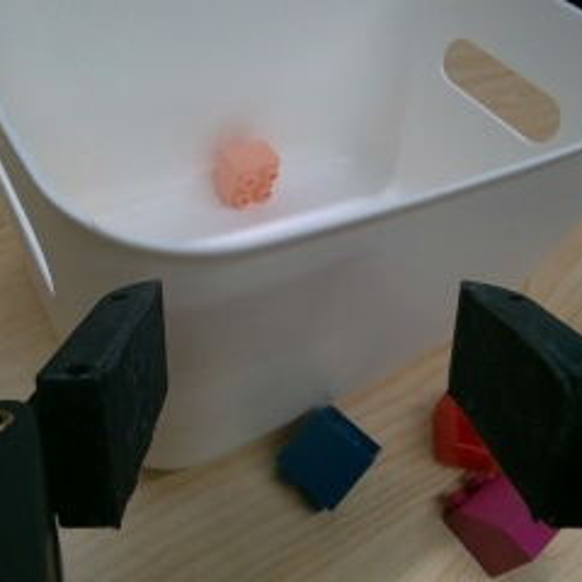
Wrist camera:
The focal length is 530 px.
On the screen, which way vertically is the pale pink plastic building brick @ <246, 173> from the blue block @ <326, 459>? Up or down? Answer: up
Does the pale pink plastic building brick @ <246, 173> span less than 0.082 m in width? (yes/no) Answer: yes
